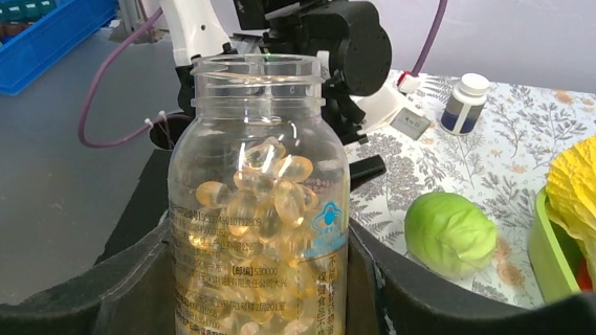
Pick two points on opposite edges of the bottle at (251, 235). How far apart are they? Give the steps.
Actual size ≈ 4.6 cm
Edge pixels: (172, 235), (347, 235)
Apparent size = 347 − 172 = 175 px
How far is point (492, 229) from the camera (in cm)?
42.4
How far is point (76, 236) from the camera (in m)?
0.51
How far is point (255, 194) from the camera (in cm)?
9.6
